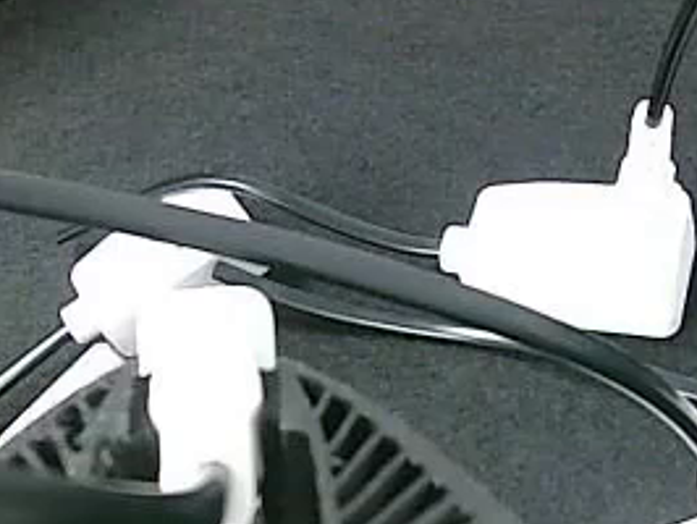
* **the point at (x=509, y=119) depth:** 31.6 centimeters
* **depth of the point at (x=370, y=210):** 31.6 centimeters
* **straight-line distance the point at (x=606, y=166) to the point at (x=522, y=375):** 6.0 centimeters
* **distance from camera to the point at (x=664, y=161):** 23.7 centimeters
